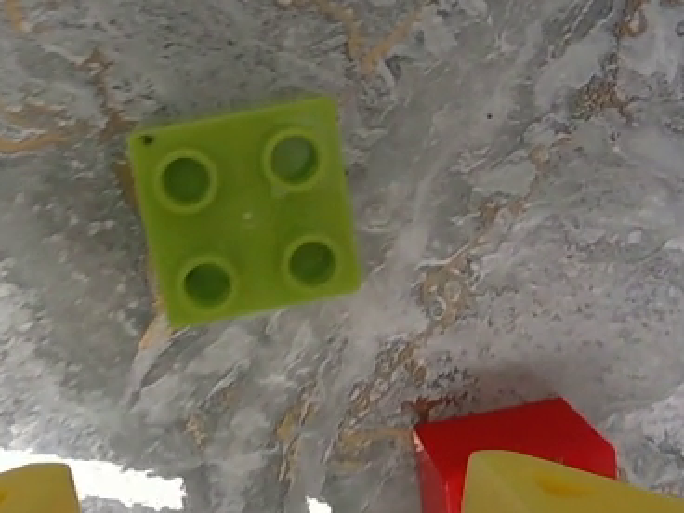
[request] the square lime-green brick near (244, 209) vs the red brick near (528, 428), which is further away
[reply] the red brick
[request] pixel (160, 248) vs pixel (372, 324), which is further away
[reply] pixel (372, 324)
[request] pixel (588, 419) vs pixel (78, 292), which is further away
[reply] pixel (588, 419)
[request] Please tell me the depth of pixel (119, 499) as seen from the camera. I need it in centimeters.
[reply] roughly 14.1 cm
